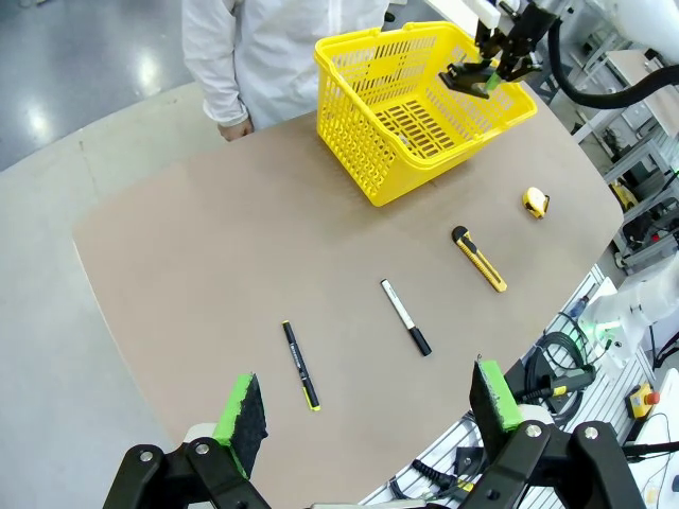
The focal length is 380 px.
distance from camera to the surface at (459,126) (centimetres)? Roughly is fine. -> Approximately 74 cm.
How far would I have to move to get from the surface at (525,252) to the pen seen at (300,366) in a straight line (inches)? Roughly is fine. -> Approximately 20 in.
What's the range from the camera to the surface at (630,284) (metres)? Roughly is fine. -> Approximately 1.87 m.
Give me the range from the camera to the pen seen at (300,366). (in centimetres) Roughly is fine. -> Approximately 52 cm.
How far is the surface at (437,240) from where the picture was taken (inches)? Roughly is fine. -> Approximately 26 in.
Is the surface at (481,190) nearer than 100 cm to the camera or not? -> Yes.
